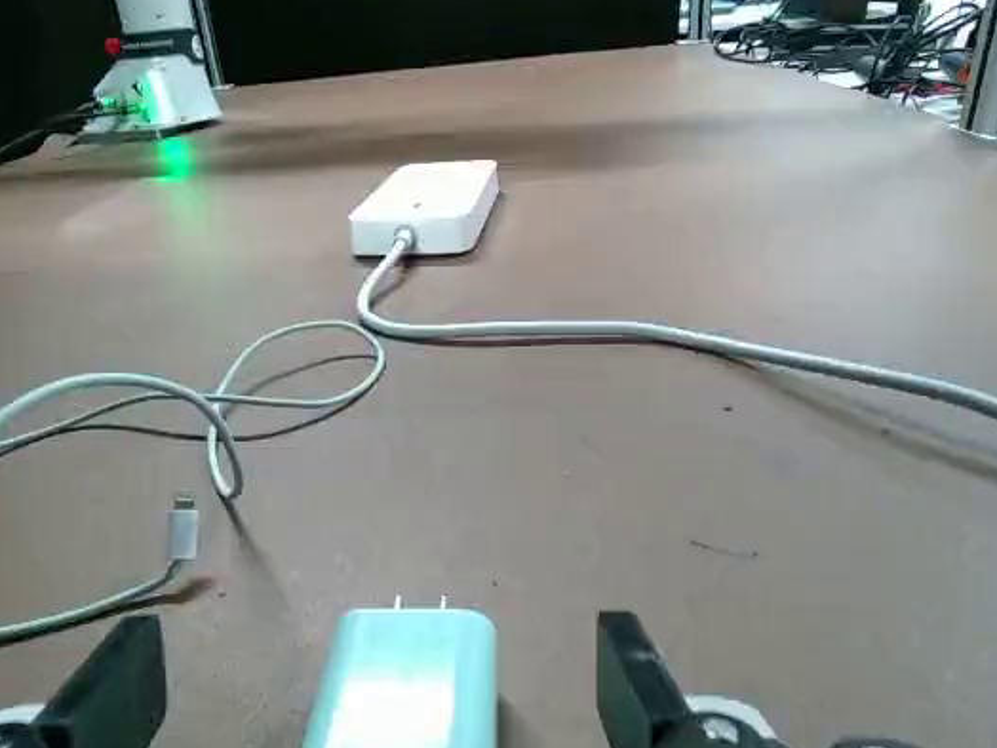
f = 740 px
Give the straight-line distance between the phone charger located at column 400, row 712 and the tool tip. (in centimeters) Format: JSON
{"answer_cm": 2.3}
